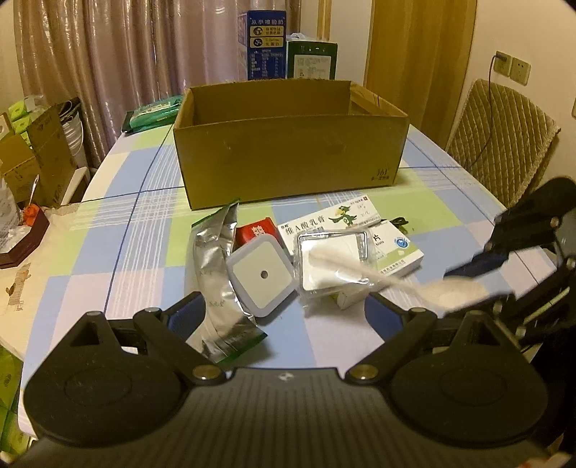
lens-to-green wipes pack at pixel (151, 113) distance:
58.3 cm
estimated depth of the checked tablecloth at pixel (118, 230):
34.4 cm
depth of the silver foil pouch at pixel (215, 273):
22.0 cm
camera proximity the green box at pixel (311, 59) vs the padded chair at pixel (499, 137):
the green box
